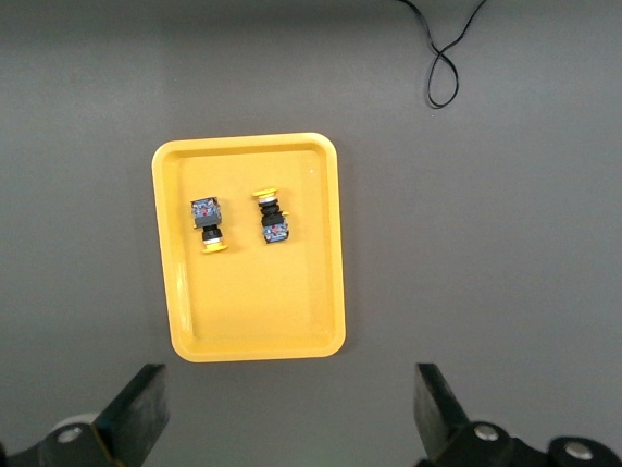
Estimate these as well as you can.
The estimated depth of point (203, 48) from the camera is 606mm.
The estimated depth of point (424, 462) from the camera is 86mm.
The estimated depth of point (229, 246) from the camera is 646mm.
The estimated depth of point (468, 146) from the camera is 615mm.
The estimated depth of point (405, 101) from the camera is 609mm.
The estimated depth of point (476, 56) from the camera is 596mm.
